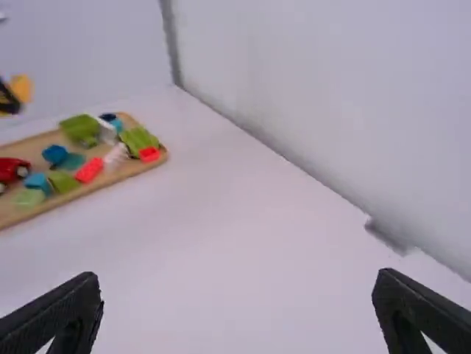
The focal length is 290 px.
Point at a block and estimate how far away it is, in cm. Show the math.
Location: (85, 175)
Endpoints: (79, 181), (102, 158)
Apparent size = √((102 - 79)² + (181 - 158)²) = 33 px
Actual size ≈ 6.3 cm
Distance from the camera = focal length × actual size / apparent size = 290 × 6.3 / 33 = 55.4 cm
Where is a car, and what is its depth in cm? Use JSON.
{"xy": [15, 169], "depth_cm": 51.4}
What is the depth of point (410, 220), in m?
0.416
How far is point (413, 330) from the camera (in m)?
0.079
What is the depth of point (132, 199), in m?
0.486
